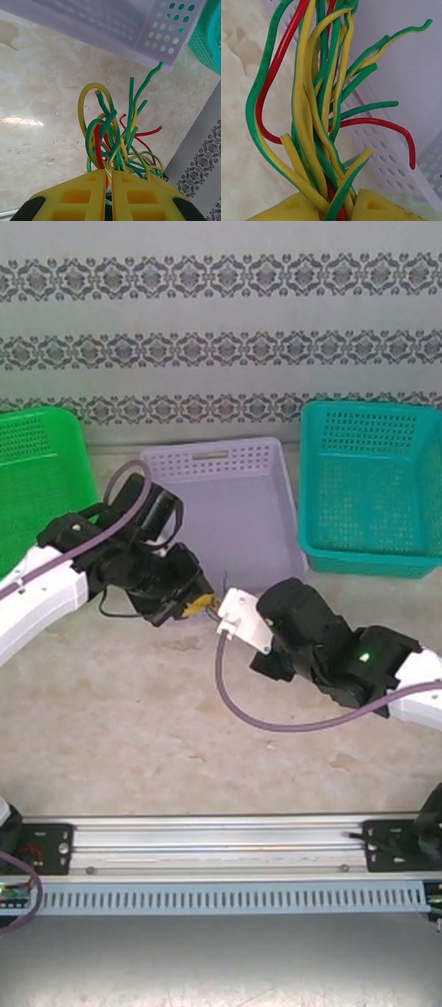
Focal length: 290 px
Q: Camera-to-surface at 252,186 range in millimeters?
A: It's 241 millimetres away.
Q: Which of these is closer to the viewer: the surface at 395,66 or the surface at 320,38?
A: The surface at 320,38 sits closer.
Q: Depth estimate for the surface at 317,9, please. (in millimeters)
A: The depth is 95 millimetres.
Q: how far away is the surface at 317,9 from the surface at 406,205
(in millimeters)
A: About 269 millimetres apart.
